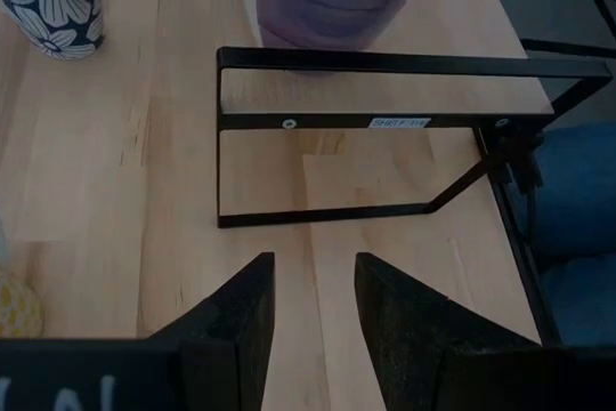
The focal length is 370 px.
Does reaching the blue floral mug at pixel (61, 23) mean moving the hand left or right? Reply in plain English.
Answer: With the gripper as reference, the blue floral mug at pixel (61, 23) sits to the left.
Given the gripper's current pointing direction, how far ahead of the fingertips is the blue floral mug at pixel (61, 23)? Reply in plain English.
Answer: The approach-axis offset between the TCP and the blue floral mug at pixel (61, 23) is 23.9 cm.
